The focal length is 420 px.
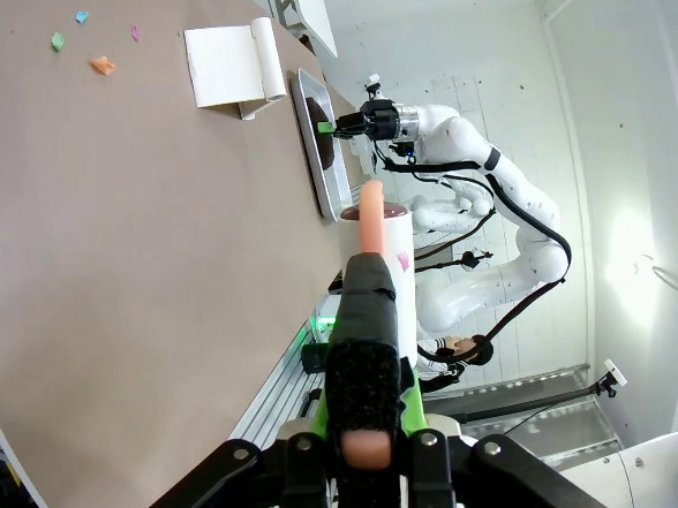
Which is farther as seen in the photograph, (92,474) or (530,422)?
(530,422)

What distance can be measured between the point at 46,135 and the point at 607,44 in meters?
3.625

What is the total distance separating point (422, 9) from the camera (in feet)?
12.491

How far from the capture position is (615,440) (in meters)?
2.899

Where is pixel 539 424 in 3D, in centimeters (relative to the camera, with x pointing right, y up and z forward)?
(195.7, -166.3, 353.2)

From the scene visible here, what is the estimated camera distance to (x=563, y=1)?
2998 millimetres

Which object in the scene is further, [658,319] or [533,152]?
[533,152]

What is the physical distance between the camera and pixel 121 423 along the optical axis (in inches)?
9.90

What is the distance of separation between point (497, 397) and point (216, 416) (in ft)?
14.727

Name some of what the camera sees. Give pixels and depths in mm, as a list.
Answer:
- tray [309, 137]: 864 mm
- table [118, 263]: 286 mm
- crumbs [107, 68]: 290 mm
- card [227, 66]: 455 mm

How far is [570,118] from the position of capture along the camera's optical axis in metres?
3.677

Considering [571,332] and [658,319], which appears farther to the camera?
[571,332]

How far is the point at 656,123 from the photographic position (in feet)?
7.160

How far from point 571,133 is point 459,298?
3626mm

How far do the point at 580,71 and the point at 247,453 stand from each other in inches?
163.94

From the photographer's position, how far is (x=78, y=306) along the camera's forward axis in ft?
0.785

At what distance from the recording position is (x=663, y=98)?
2.019 metres

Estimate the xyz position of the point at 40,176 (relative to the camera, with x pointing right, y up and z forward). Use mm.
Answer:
(-193, 50, 220)
